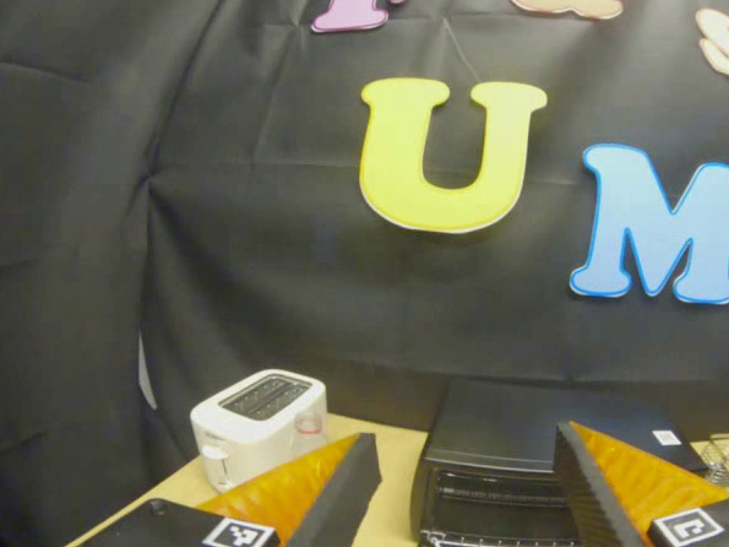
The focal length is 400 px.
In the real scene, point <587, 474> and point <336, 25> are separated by 0.978 metres, point to point.
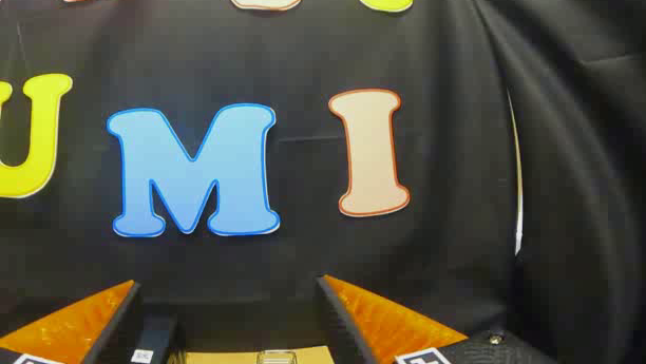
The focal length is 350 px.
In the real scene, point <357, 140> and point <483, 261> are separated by 0.472 metres, point to point.
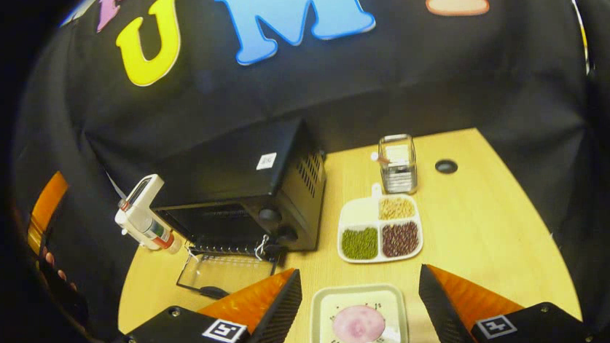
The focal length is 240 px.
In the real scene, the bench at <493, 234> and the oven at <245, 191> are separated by 0.434 metres, point to point.
